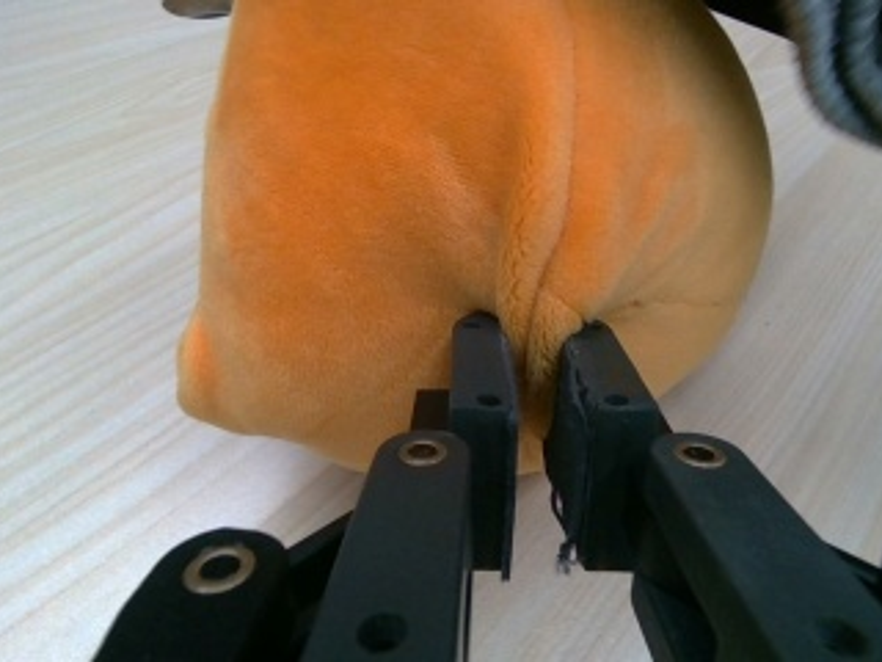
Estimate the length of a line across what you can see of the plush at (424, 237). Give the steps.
Physical size ≈ 12.1 cm
Edges: (202, 237), (764, 237)
Size in pixels = 764 - 202 = 562 px
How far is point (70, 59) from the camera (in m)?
0.300
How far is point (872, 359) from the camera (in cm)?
20.9
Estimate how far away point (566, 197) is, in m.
0.094
